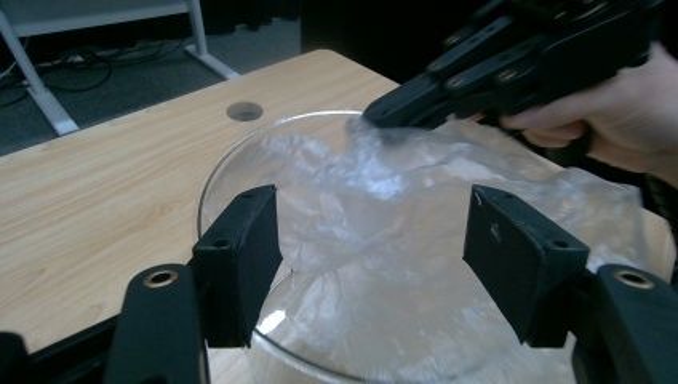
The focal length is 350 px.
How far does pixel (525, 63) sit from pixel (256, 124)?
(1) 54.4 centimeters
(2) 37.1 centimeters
(2) 37.1 centimeters
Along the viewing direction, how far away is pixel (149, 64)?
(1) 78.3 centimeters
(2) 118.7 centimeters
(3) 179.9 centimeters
(3) 179.9 centimeters
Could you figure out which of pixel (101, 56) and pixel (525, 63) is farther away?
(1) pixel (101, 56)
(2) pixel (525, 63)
(1) pixel (101, 56)
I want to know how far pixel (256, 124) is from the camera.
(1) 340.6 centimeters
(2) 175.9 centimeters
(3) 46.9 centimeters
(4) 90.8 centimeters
(3) 46.9 centimeters
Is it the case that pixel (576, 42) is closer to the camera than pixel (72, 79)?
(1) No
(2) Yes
(2) Yes
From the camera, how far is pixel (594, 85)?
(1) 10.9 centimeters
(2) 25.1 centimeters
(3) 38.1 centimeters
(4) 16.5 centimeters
(4) 16.5 centimeters
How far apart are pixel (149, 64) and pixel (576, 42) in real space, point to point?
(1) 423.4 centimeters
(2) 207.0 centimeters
(2) 207.0 centimeters
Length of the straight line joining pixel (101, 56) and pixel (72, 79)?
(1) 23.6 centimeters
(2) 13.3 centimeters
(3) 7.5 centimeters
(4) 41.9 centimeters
(1) 23.6 centimeters
